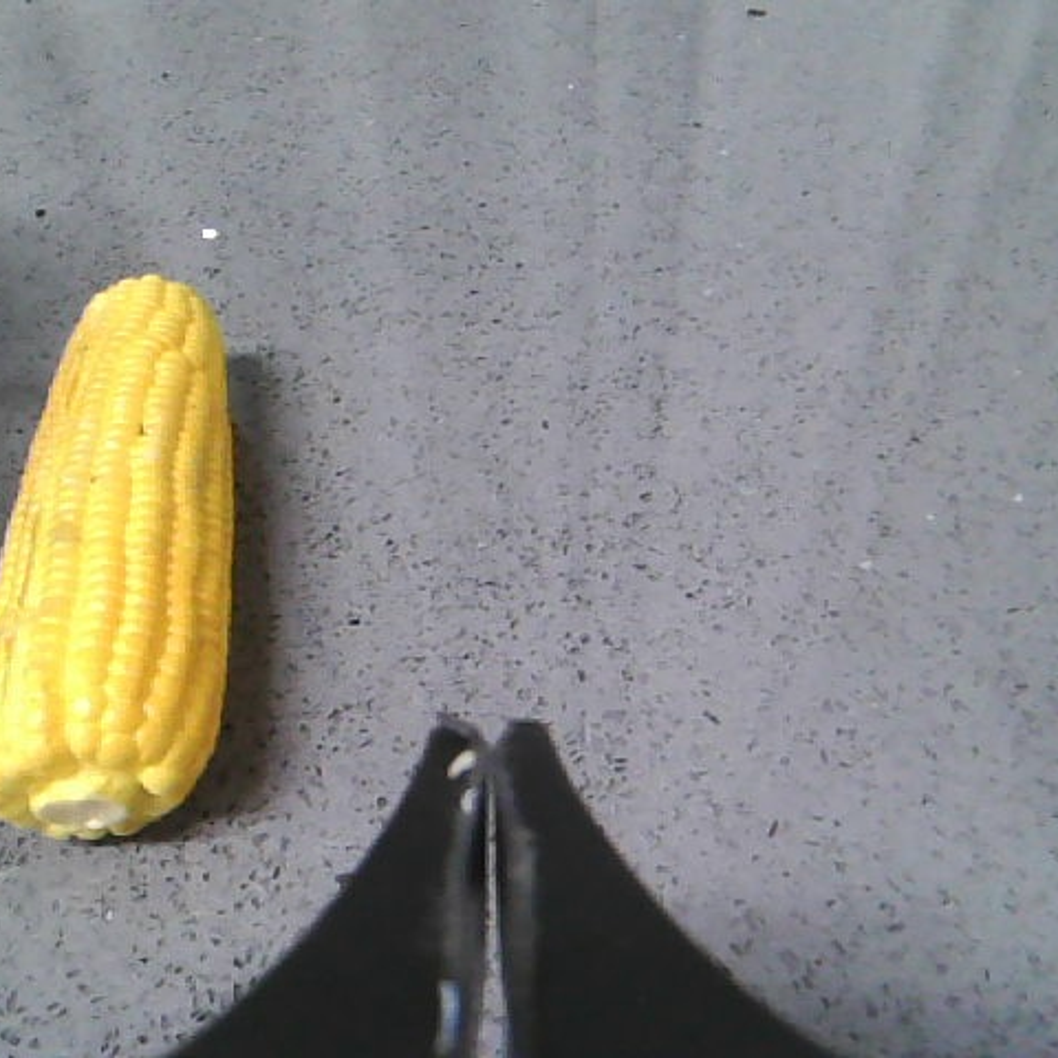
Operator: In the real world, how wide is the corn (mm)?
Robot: 51mm
